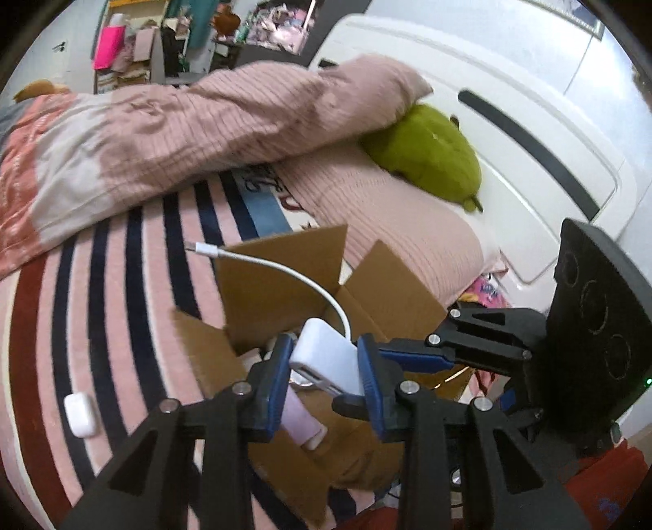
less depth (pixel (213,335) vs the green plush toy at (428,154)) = pixel (213,335)
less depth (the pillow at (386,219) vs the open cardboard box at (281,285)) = open cardboard box
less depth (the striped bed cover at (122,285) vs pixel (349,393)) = pixel (349,393)
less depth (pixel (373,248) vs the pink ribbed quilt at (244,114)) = pixel (373,248)
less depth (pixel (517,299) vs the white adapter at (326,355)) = white adapter at (326,355)
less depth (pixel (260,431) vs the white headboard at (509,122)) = pixel (260,431)
